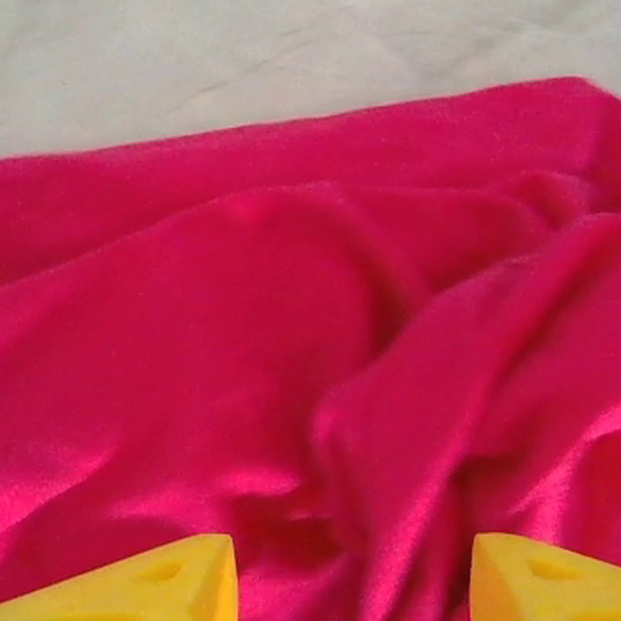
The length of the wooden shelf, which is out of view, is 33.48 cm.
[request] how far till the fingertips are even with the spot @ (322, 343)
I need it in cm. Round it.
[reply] about 11 centimetres
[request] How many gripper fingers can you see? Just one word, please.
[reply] Two
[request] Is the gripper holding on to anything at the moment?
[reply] No, nothing is held
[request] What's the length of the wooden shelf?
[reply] 33.48 cm
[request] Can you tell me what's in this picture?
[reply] A wrinkled piece of bright fabric in deep pink lies on a pale, whitish surface, with two yellow gripper fingers at the bottom edge.
